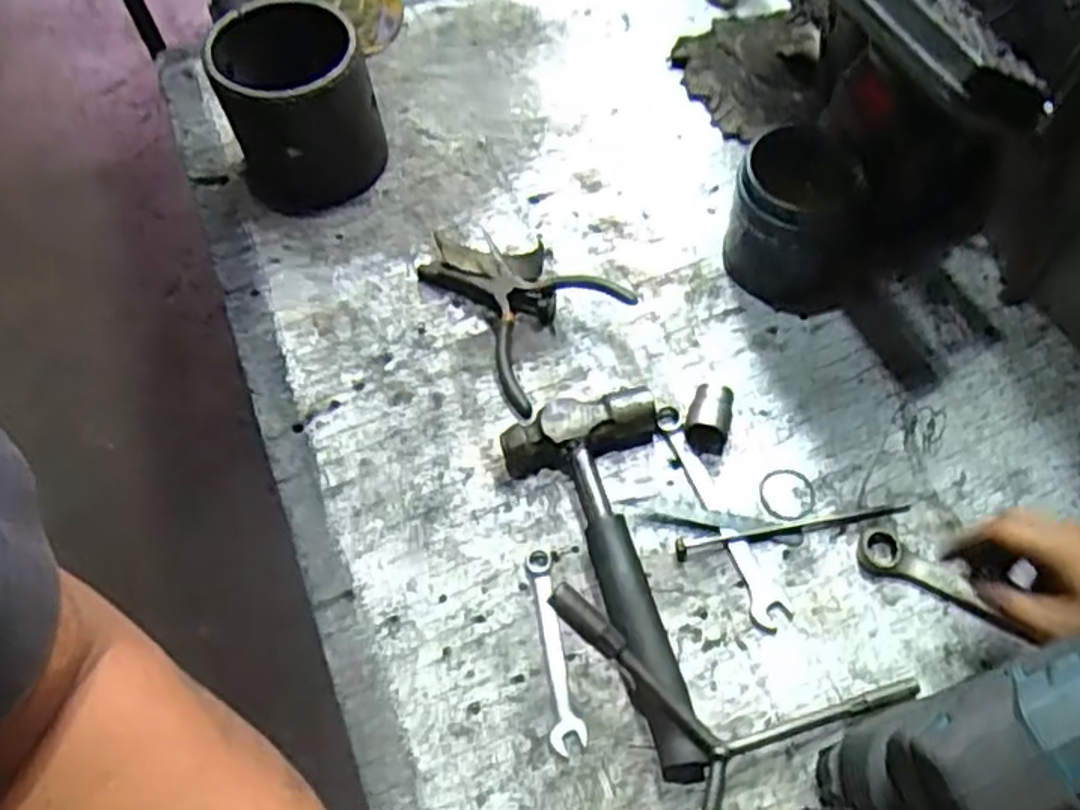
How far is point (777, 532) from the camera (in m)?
0.579
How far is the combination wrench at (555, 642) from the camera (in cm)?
53.6
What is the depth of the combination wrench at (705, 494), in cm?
58.0
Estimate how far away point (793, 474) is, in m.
0.599
